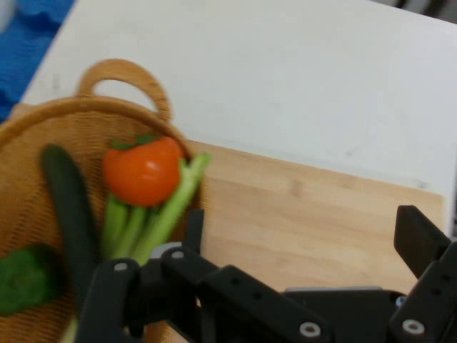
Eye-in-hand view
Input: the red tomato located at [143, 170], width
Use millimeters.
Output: about 80 millimeters
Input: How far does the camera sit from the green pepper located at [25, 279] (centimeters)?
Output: about 41.1 centimeters
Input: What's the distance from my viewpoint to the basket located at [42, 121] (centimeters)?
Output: about 49.8 centimeters
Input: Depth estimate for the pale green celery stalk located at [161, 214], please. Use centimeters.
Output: about 46.7 centimeters
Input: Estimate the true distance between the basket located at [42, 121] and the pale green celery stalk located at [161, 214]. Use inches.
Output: about 6.9 inches
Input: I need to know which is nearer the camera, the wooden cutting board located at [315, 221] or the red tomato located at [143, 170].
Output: the red tomato
